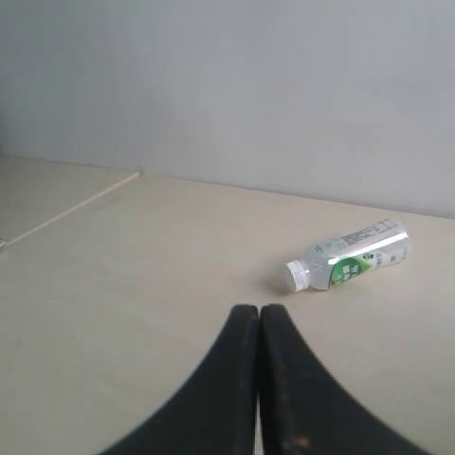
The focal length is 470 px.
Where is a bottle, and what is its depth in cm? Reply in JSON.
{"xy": [335, 261], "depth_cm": 61.4}
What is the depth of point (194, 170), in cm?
105.9
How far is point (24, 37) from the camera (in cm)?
115.2
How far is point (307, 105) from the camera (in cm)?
81.4
